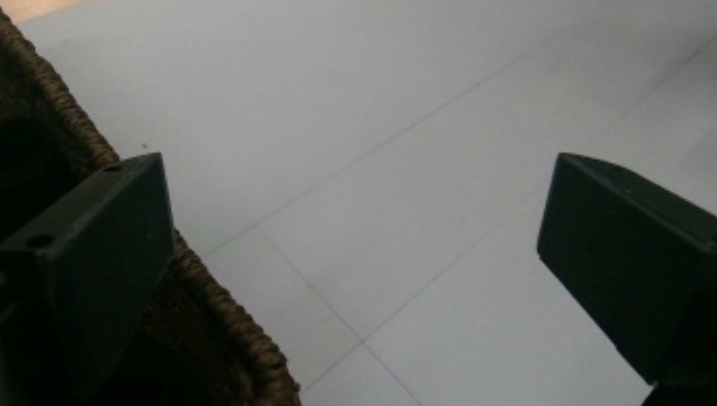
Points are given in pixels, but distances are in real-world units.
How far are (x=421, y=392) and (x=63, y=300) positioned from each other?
0.181m

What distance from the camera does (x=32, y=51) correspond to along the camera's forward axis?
156 millimetres

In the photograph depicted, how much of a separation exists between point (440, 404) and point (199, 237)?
153 millimetres

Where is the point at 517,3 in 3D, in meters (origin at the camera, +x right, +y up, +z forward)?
(0.151, 0.191, 0.453)

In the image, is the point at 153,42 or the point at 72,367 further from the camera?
the point at 153,42

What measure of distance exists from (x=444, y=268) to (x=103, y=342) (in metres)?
0.206

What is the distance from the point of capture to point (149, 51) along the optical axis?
35.7 centimetres

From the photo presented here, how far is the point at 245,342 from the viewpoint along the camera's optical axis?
9.6cm

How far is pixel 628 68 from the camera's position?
40.1 cm

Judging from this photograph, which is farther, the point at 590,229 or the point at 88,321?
the point at 590,229

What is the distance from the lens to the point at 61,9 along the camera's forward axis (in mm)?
385

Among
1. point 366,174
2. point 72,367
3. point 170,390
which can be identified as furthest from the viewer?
point 366,174

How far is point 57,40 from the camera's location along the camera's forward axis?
35.6 cm

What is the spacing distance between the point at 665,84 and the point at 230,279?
378mm

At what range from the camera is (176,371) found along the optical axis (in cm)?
19.7

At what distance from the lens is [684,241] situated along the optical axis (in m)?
0.069

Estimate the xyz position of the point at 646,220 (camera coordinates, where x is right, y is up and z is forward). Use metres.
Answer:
(0.046, -0.003, 0.075)

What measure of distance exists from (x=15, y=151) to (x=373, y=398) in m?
0.250

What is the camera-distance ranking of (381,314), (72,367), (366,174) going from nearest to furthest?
1. (72,367)
2. (381,314)
3. (366,174)

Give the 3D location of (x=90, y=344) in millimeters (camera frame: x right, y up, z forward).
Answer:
(-42, -22, 67)

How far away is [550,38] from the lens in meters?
0.418

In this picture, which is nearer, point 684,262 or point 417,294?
point 684,262

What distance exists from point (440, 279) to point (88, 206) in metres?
0.204
